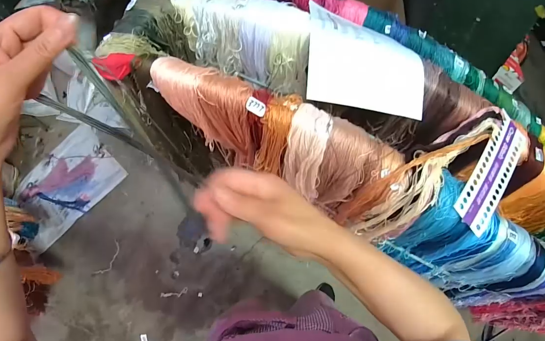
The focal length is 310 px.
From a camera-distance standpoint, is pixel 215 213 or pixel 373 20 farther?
pixel 373 20

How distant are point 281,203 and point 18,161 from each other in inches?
77.89

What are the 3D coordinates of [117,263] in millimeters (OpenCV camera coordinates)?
(-713, 426, 1238)

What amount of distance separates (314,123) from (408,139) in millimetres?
258

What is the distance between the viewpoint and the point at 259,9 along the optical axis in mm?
507

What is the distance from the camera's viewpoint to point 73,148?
1.413 metres

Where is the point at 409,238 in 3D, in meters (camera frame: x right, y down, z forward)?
(0.293, 0.130, 0.585)

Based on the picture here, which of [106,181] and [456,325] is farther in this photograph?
[106,181]

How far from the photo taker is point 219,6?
0.509 metres

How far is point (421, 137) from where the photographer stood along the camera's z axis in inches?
22.95

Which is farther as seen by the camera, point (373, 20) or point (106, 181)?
point (106, 181)

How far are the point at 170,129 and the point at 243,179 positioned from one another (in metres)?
0.395

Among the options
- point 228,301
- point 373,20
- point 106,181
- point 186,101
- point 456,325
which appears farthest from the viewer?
point 106,181

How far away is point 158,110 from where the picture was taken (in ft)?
1.921

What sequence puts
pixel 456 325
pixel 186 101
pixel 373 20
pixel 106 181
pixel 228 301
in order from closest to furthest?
pixel 456 325 → pixel 186 101 → pixel 373 20 → pixel 228 301 → pixel 106 181

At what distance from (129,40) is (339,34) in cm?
37.2

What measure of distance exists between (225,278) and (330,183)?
92.5 cm

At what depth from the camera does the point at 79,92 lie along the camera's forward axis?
1.554 m

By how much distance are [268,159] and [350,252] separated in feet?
1.014

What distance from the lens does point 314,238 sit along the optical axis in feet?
0.929

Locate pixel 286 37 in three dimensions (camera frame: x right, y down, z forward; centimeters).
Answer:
(3.3, -24.1, 51.8)

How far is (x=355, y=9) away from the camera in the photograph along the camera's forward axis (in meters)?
0.613

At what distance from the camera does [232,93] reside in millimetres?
474
